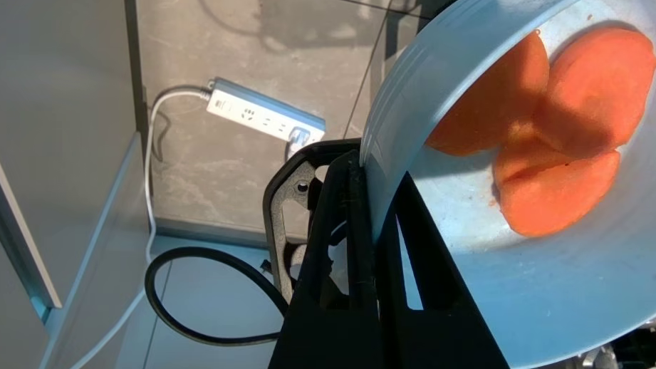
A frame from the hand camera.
Query: Put a dot at the midpoint of the scraps @ (x=553, y=127) and the white power strip @ (x=265, y=118): is the scraps @ (x=553, y=127) to the dot's left or right?
Result: Right.
Query: To hide the scraps @ (x=553, y=127), which half of the photo should you cover, the right or left?
Result: Right.
